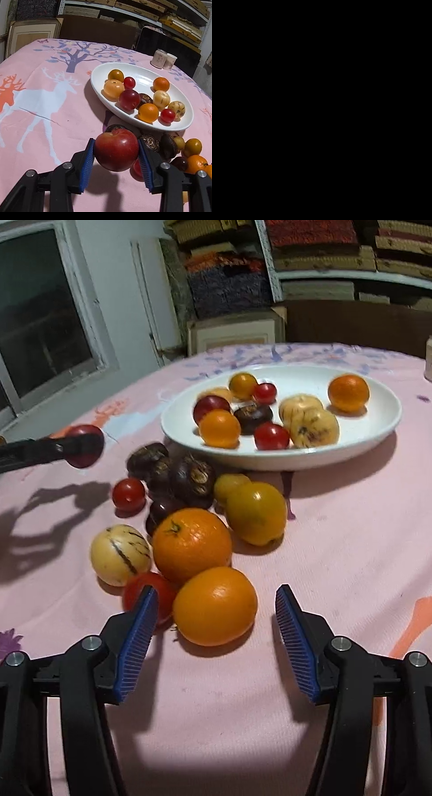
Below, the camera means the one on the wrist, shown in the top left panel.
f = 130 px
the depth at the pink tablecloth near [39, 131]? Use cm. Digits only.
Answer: 15.6
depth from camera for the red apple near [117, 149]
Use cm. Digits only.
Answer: 9.7
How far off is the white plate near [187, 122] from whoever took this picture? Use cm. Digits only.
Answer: 23.7
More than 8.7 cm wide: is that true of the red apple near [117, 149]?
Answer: No.
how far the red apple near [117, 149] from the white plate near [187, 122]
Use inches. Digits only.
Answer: 8.1
